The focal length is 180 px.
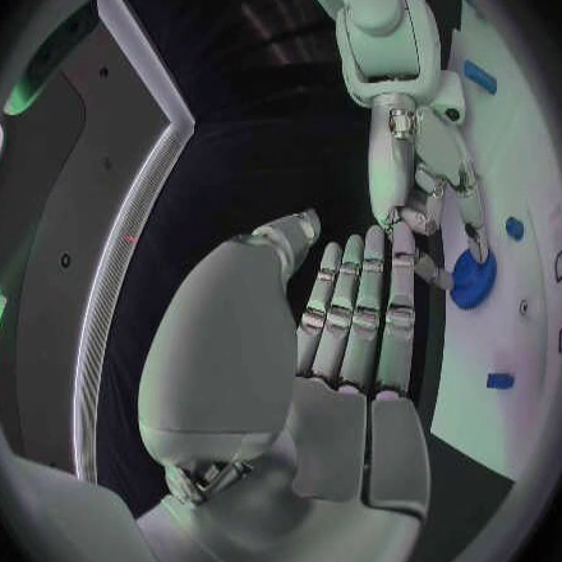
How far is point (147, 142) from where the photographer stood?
3.180ft

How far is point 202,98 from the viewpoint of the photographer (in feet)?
3.56

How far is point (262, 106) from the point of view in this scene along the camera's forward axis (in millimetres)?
1027

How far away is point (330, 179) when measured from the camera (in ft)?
2.26

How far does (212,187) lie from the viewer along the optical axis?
2.889ft

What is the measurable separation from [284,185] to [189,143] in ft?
3.59

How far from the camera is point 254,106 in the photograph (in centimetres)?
106.0

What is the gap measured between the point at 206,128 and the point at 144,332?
136.0 centimetres

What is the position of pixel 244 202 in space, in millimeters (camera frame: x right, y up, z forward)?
(-171, 298, 775)

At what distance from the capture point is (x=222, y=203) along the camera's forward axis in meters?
0.81

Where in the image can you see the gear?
(473,279)

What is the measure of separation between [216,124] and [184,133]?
0.34 meters

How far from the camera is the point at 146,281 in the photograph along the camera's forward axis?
82.5 cm

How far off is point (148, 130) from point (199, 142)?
486 millimetres

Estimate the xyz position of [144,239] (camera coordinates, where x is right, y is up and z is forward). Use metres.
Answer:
(-0.930, 0.223, 0.948)

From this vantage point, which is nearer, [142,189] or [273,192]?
[273,192]

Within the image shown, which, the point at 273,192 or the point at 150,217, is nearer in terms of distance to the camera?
the point at 273,192
